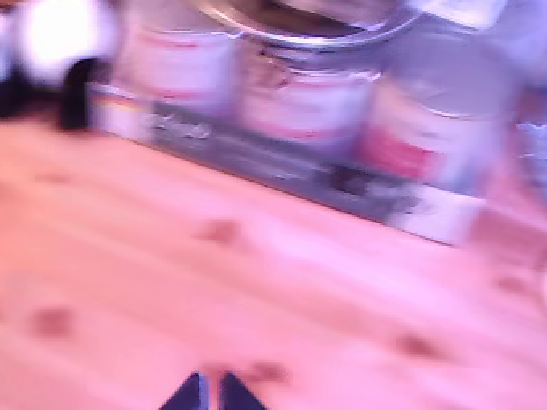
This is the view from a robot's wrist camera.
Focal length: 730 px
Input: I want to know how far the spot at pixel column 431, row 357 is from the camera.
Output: about 51 centimetres
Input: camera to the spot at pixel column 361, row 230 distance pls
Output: about 58 centimetres
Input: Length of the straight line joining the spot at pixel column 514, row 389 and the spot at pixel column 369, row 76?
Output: about 23 centimetres
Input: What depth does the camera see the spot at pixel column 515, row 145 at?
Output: about 67 centimetres
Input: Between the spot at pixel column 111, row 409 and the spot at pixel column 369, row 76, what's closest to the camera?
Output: the spot at pixel column 111, row 409
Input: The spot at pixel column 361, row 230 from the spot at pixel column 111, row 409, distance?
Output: about 24 centimetres
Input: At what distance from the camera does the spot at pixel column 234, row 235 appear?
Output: about 56 centimetres
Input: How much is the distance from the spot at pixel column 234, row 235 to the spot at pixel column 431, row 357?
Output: about 17 centimetres
